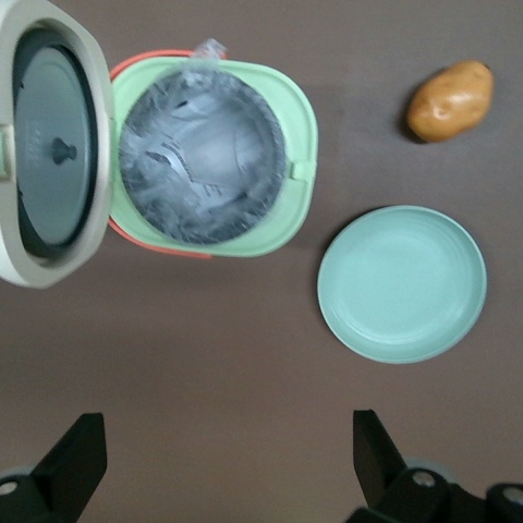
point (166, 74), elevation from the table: 0.18 m
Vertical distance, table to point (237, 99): 0.18 m
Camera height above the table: 0.52 m
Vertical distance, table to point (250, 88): 0.18 m
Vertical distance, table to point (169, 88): 0.19 m
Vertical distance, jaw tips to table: 0.39 m
